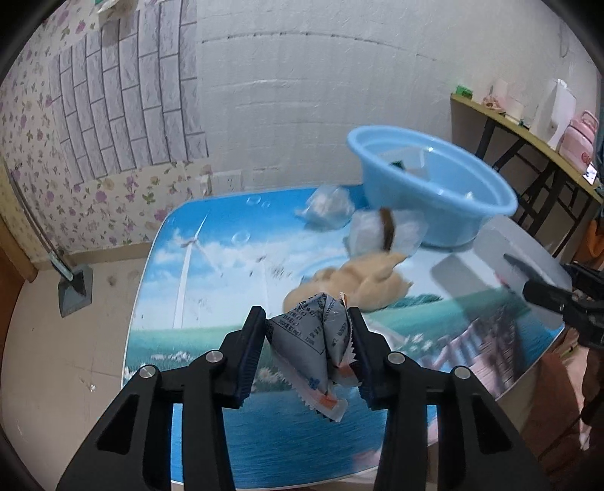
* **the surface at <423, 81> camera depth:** 22.5 in
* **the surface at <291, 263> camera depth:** 9.6 in
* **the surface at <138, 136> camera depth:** 22.3 in
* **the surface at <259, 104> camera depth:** 23.6 in
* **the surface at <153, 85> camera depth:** 18.1 in
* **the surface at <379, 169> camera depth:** 8.5 in
